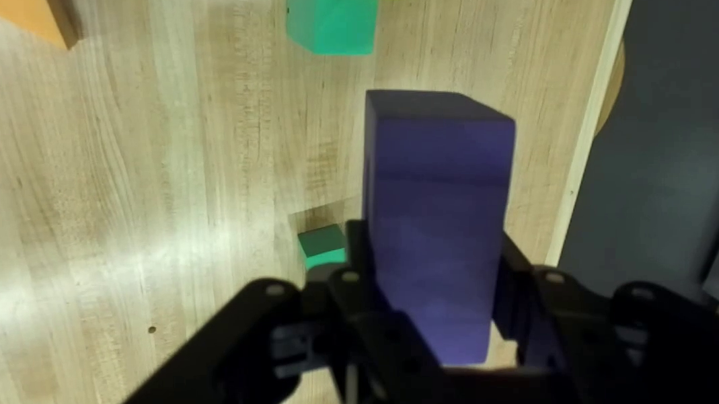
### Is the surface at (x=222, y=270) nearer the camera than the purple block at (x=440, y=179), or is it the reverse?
The purple block at (x=440, y=179)

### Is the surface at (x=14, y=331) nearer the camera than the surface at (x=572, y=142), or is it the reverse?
The surface at (x=14, y=331)

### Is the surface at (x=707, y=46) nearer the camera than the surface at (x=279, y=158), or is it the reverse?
The surface at (x=279, y=158)

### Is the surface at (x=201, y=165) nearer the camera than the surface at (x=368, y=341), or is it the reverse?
The surface at (x=368, y=341)

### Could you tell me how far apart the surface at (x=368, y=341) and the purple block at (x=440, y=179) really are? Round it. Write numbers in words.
Six centimetres

